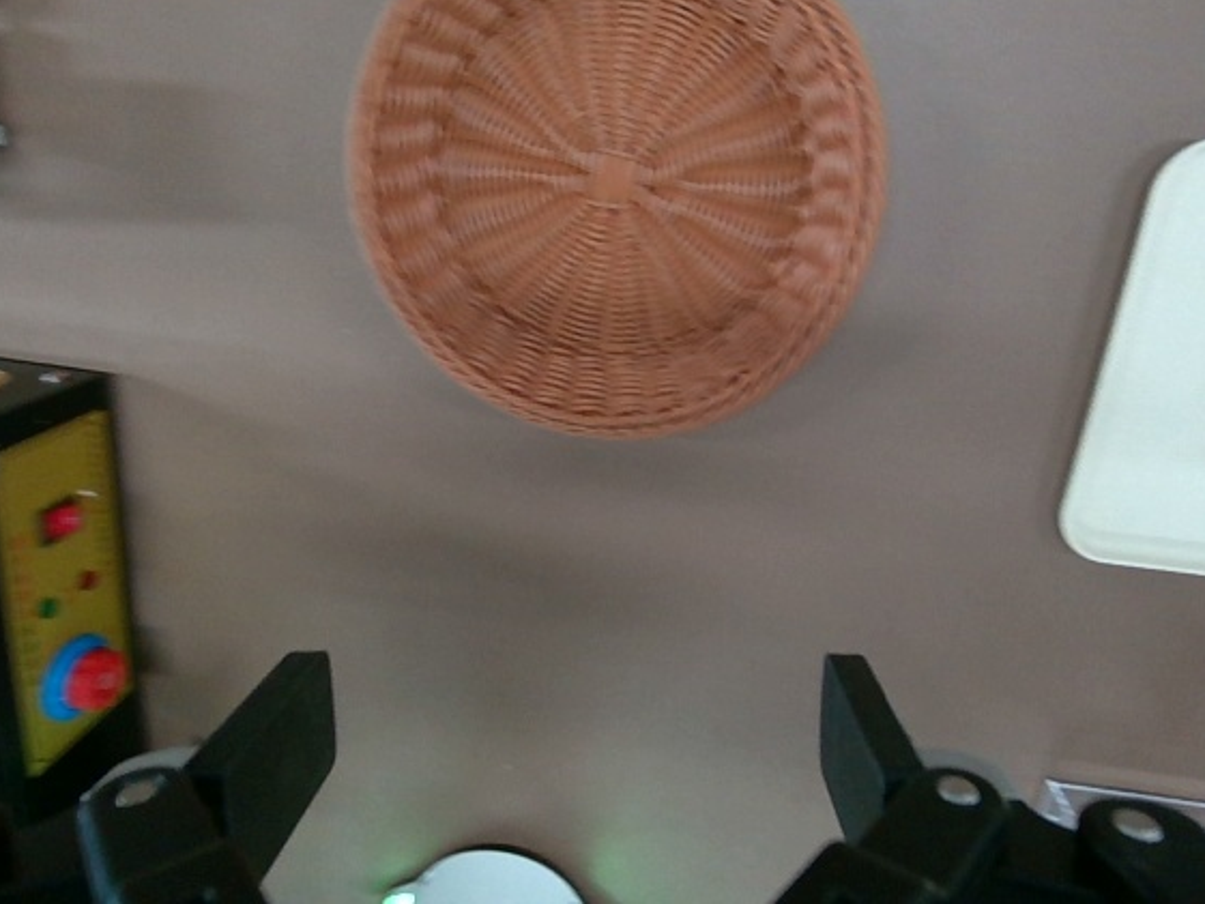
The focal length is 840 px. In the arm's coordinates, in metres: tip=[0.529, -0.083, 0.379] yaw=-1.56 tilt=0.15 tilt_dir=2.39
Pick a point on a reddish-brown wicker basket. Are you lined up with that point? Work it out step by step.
Reddish-brown wicker basket: pixel (619, 132)
Spot straight below the gripper: (683, 324)
Offset right in the image ≈ -0.037 m
Offset up in the image ≈ 0.113 m
Image right, in the arm's axes = (cos(yaw), sin(yaw)) = (cos(-1.56), sin(-1.56)) = (0.011, -1.000)
Image up, in the arm's axes = (-sin(yaw), cos(yaw)) = (1.000, 0.011)
Move = offset right · image right + offset up · image up = -0.037 · (0.011, -1.000) + 0.113 · (1.000, 0.011) = (0.113, 0.038) m
Target = tip + move = (0.529, -0.083) + (0.113, 0.038) = (0.642, -0.045) m
Length of the move = √(0.113² + 0.038²) = 0.119 m
Lined up (within 0.02 m)? 0.119 ≥ 0.02, so no
